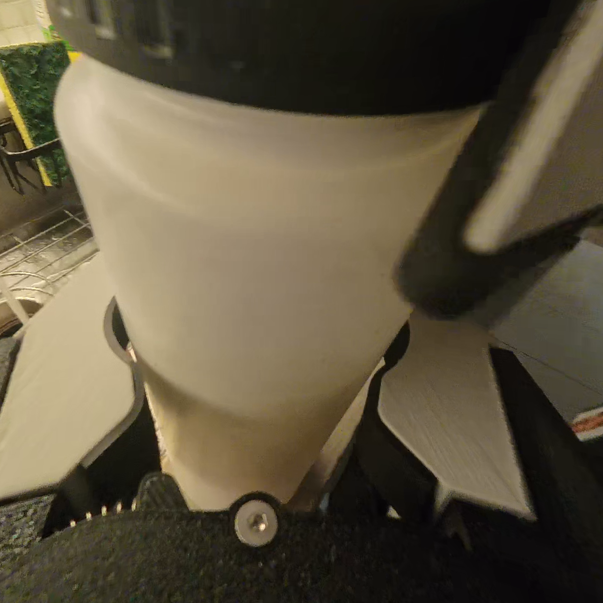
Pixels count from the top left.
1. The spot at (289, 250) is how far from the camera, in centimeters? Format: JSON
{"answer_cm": 5.8}
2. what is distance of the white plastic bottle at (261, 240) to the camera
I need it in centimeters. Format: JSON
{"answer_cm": 5.6}
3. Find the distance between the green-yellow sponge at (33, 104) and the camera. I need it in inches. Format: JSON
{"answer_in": 15.3}
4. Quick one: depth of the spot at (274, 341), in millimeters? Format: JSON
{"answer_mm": 73}
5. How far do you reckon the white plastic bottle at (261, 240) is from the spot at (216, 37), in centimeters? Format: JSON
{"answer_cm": 2.8}
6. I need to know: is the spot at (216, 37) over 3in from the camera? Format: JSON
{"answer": false}
